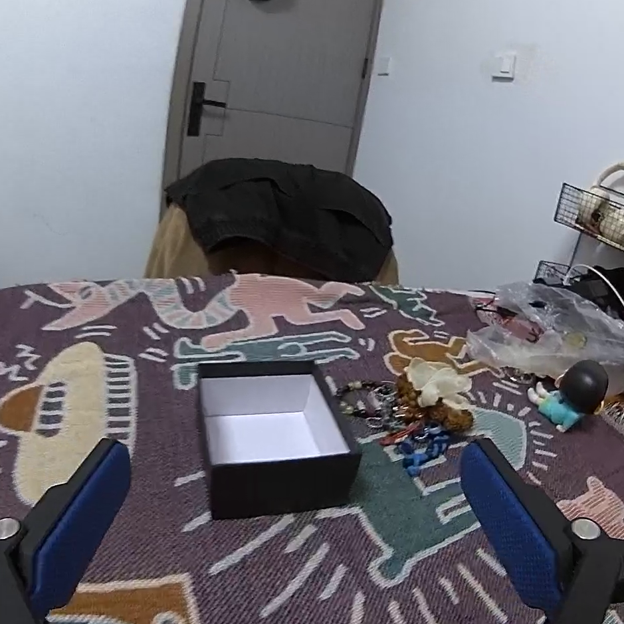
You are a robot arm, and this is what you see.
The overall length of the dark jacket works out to 489 millimeters.
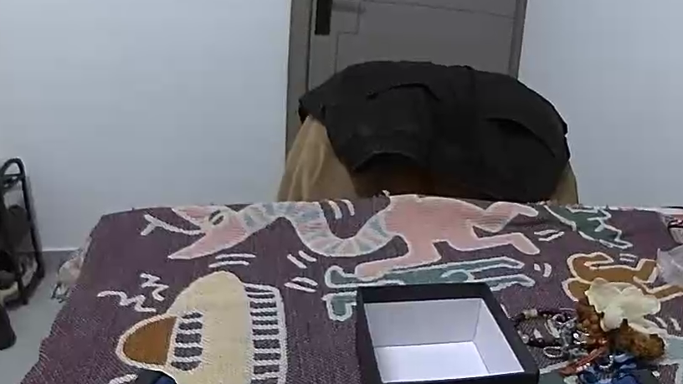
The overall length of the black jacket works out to 487 millimeters.
